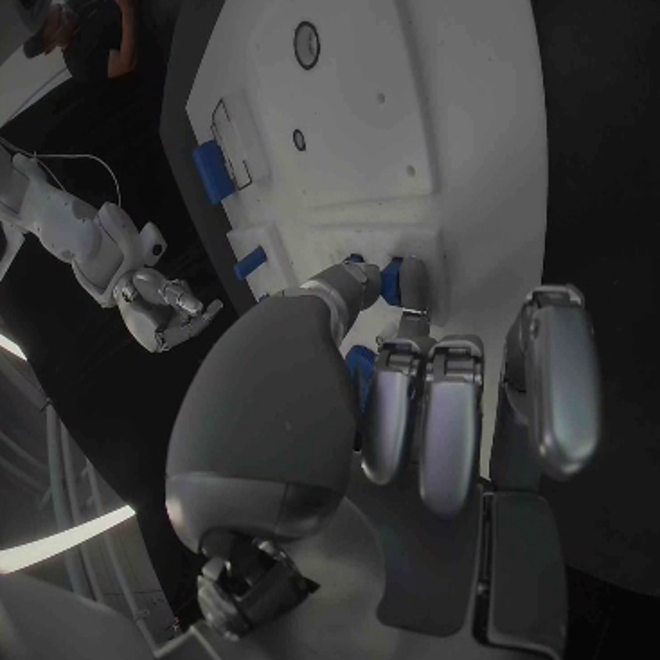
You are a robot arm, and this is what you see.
1. How far away does point (299, 229) sit from the point where this was shot?
About 22 centimetres.
2. How far away does point (439, 240) sit from the point where this was shot?
About 11 centimetres.
3. How far away does the small blue peg at pixel (392, 283) sit from the point where this was shot?
About 13 centimetres.
4. How far away does point (405, 267) sit from the point where this was shot?
About 12 centimetres.
